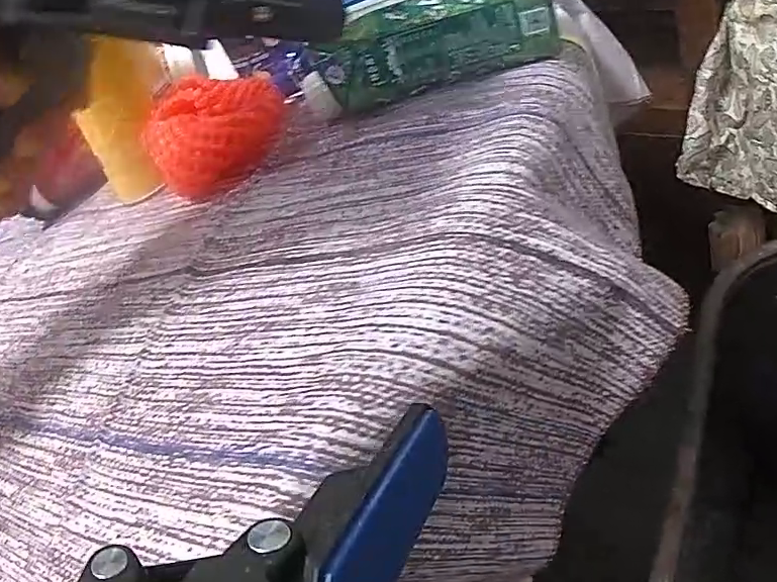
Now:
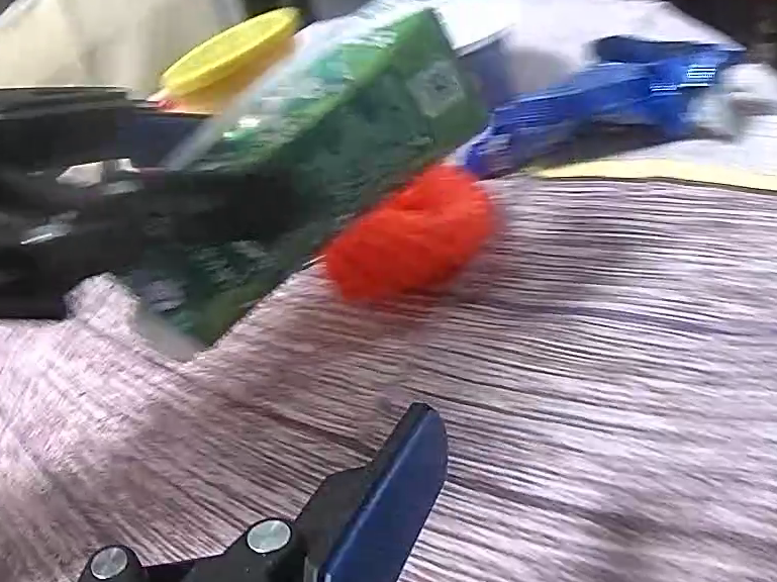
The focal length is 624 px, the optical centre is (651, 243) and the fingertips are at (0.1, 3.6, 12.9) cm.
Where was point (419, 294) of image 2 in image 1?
[233, 177]
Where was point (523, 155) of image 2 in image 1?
[323, 83]
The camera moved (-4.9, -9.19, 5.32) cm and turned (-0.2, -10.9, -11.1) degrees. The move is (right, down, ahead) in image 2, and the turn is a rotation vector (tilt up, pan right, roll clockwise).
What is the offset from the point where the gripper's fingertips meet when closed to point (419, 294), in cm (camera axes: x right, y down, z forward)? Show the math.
Match in image 1: (233, 177)
Lens distortion: too large to triangulate
Depth by eye ~ 24.6 cm
Right of the camera ~ -9.6 cm
Down from the camera ~ 2.1 cm
Offset = (right, down, depth) - fingertips = (-9.6, 2.1, 24.6) - (0.1, 3.6, 12.9) = (-9.7, -1.5, 11.7) cm
Between the fingers? no
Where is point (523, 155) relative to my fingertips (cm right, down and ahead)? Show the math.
Match in image 1: (323, 83)
Lens distortion: too large to triangulate
Depth by eye ~ 30.2 cm
Right of the camera ~ -6.3 cm
Down from the camera ~ -4.4 cm
Offset = (right, down, depth) - fingertips = (-6.3, -4.4, 30.2) - (0.1, 3.6, 12.9) = (-6.4, -8.0, 17.3) cm
Between the fingers? no
